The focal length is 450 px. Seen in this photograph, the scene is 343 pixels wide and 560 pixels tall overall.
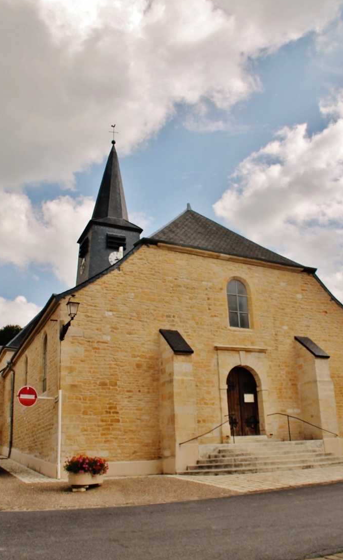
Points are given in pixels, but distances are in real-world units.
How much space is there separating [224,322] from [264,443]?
12.0 feet

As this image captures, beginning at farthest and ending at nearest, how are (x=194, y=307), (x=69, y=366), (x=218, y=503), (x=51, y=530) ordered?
(x=194, y=307) → (x=69, y=366) → (x=218, y=503) → (x=51, y=530)

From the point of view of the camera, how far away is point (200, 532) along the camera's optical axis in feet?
16.8

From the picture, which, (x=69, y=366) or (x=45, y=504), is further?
(x=69, y=366)

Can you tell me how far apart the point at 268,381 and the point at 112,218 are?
1140cm

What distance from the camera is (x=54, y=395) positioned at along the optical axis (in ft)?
37.2

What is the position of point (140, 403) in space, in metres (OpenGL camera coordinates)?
(-0.81, -3.26, -11.80)

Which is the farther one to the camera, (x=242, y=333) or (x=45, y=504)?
(x=242, y=333)

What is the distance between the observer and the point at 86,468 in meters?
8.41

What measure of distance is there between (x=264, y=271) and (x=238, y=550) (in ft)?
37.5

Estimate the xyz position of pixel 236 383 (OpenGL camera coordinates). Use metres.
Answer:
(1.95, -3.12, -13.58)

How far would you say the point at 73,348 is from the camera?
37.2 feet

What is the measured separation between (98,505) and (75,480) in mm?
1631

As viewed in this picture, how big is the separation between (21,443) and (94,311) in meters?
7.43

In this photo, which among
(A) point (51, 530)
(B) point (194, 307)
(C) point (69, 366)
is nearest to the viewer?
(A) point (51, 530)

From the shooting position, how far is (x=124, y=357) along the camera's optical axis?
471 inches

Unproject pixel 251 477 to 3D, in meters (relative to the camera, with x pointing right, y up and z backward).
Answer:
(1.71, -4.24, -9.62)

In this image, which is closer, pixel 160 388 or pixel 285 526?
pixel 285 526

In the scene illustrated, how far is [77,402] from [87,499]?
375cm

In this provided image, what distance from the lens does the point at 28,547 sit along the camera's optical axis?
14.6 ft

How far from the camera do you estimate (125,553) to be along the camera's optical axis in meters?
4.28

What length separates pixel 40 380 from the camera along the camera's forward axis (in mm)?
13765

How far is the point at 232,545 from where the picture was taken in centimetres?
459
